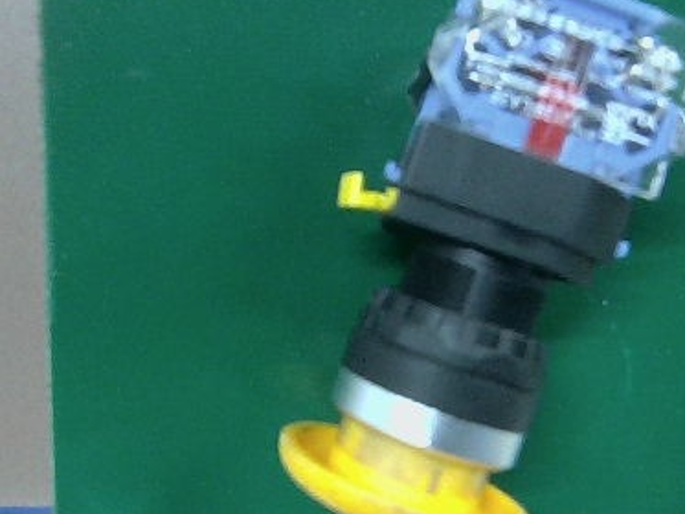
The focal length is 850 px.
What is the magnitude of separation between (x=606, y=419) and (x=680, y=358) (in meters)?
0.015

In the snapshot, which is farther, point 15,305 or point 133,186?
point 15,305

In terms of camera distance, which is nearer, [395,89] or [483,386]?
[483,386]

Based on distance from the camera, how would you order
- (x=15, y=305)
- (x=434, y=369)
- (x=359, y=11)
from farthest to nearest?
(x=15, y=305) > (x=359, y=11) > (x=434, y=369)

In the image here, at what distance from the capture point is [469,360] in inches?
4.42

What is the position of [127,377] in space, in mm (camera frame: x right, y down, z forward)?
(-35, 20, 139)

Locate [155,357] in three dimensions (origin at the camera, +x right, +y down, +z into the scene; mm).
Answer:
(-30, 16, 138)

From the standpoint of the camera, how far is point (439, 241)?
0.117 metres

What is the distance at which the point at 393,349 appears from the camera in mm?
115

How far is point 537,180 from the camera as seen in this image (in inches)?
4.39

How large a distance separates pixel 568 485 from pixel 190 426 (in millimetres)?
64

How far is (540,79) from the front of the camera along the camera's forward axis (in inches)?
4.58

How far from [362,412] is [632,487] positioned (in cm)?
5.5

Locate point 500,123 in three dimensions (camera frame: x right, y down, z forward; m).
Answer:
(0.021, -0.018, 0.116)

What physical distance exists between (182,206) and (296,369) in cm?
3.2

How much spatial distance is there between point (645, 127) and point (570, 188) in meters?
0.016

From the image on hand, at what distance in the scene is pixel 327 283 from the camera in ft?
0.450

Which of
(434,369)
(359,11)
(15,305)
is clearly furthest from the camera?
(15,305)

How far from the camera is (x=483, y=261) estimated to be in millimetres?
115

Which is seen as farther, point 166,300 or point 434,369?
point 166,300

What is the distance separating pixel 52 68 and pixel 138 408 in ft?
0.181

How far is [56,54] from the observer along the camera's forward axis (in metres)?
0.134

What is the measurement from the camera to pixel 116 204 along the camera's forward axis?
136 millimetres
